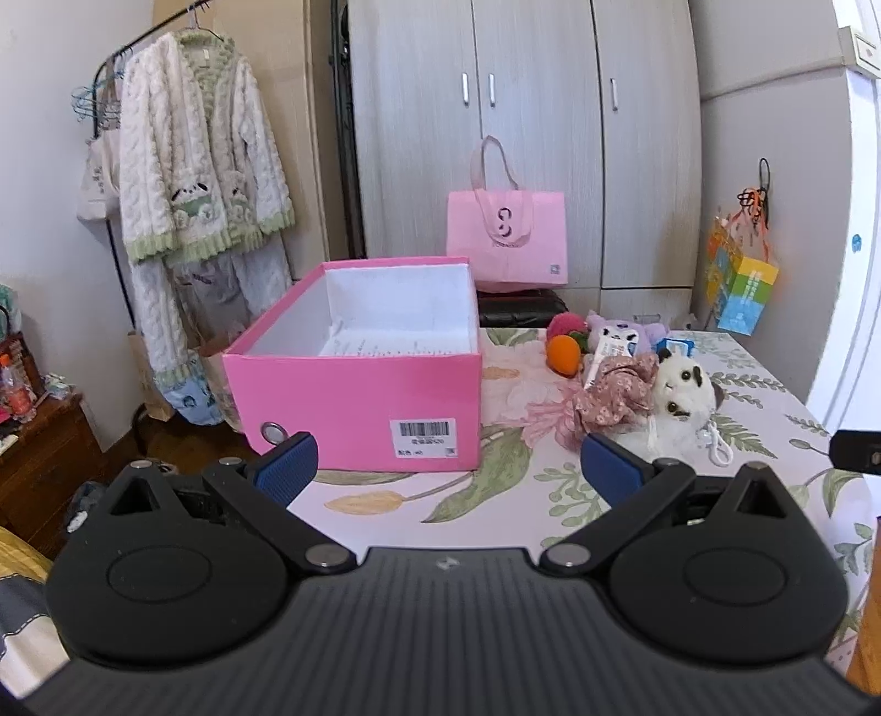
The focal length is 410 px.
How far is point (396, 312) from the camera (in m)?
0.559
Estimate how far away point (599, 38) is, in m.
0.868
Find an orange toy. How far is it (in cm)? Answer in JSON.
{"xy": [564, 351], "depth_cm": 45.4}
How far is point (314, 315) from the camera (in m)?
0.499
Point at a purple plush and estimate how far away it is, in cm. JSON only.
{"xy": [650, 334], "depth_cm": 43.0}
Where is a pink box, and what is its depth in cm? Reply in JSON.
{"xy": [365, 359], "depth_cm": 28.0}
